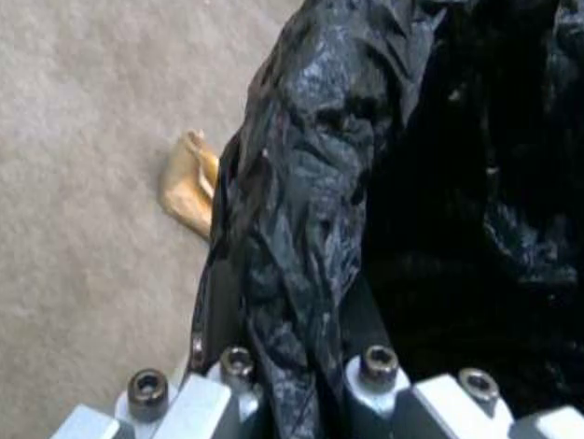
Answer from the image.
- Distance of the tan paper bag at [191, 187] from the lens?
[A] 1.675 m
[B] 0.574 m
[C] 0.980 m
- B
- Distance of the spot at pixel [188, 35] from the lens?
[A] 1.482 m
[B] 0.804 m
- B
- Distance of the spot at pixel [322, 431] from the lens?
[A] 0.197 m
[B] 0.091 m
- B
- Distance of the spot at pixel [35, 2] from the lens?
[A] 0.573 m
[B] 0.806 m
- A
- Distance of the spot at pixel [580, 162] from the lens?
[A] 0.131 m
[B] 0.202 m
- B
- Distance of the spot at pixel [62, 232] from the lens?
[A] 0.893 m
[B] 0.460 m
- B
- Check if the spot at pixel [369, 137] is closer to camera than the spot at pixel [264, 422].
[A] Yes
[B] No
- B
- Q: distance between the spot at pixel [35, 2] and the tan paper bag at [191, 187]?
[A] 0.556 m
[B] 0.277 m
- B
